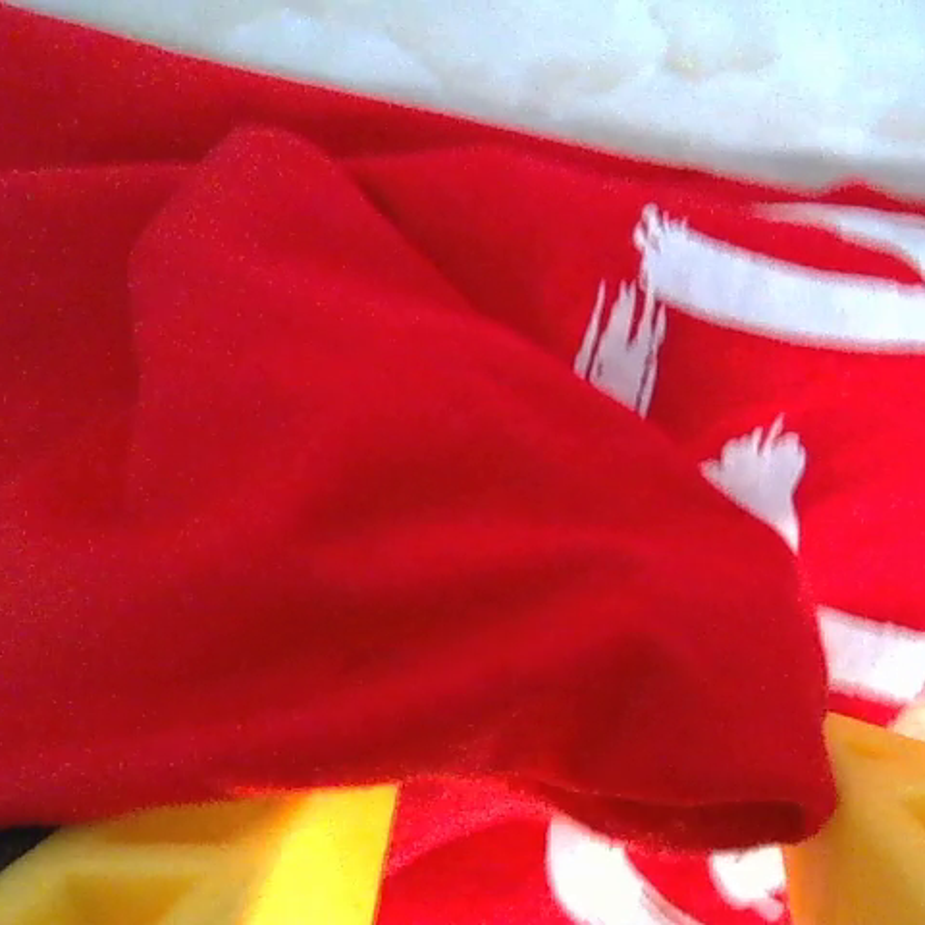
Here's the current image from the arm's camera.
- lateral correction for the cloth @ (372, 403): Left.
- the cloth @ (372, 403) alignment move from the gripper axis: 0.9 in left, 1.6 in up.
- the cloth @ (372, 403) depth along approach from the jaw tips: 0.4 in.
